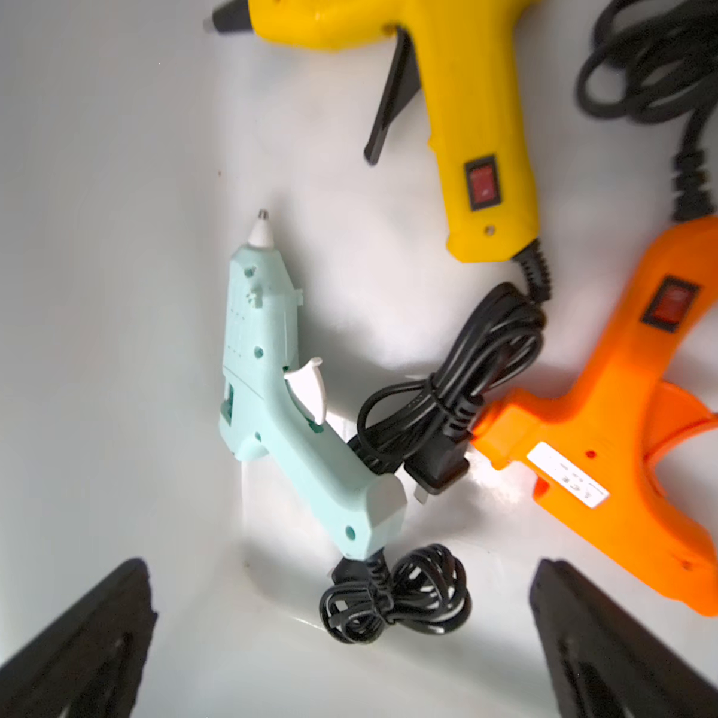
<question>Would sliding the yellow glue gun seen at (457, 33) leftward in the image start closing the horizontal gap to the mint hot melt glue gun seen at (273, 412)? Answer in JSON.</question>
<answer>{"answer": "yes"}</answer>
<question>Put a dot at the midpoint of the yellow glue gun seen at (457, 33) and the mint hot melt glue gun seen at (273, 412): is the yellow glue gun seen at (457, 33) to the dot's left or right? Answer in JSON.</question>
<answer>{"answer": "right"}</answer>
